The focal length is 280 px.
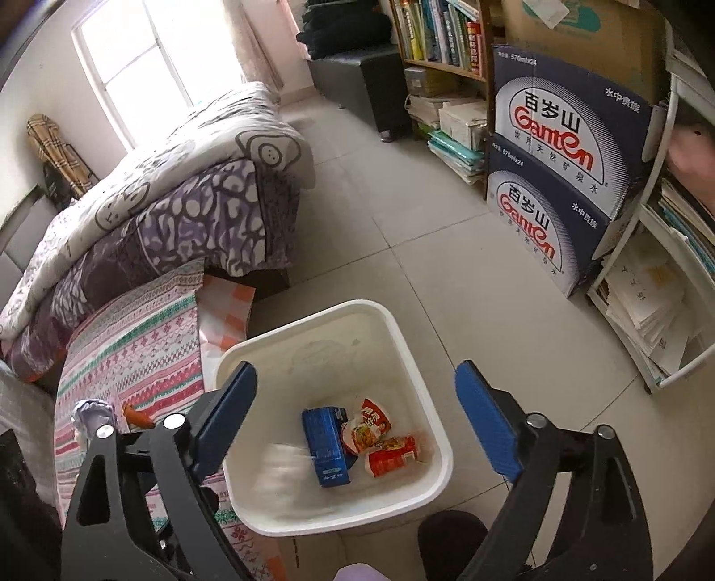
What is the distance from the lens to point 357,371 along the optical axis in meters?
0.419

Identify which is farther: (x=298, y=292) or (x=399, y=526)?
(x=298, y=292)

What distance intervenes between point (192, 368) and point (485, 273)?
60.5 centimetres

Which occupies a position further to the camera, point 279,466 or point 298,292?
point 298,292

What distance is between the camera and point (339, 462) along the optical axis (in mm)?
394

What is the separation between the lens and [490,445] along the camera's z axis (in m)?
0.074

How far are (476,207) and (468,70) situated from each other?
39.9 cm

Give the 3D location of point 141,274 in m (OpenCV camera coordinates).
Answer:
(-0.463, -0.039, 0.456)

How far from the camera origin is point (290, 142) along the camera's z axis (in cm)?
53.1

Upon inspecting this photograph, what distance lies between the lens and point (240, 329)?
44.5 centimetres

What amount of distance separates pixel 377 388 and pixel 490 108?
664 millimetres

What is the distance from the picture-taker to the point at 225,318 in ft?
1.457

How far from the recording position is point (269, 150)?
19.37 inches

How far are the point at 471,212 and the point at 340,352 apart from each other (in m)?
0.577

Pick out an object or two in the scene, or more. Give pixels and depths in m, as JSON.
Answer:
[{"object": "bin", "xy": [309, 322], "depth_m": 0.306}]

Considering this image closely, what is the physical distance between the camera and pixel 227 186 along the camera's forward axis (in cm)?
43.2

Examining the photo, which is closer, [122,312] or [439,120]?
[122,312]

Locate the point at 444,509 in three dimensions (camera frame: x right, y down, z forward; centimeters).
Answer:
(14.9, 37.3, 34.6)
